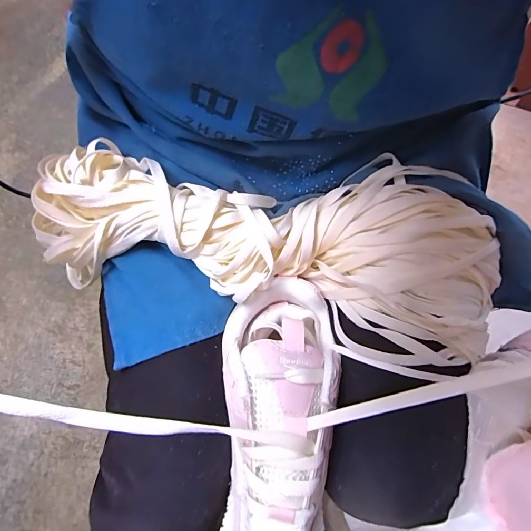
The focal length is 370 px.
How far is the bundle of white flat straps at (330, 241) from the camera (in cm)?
27.9
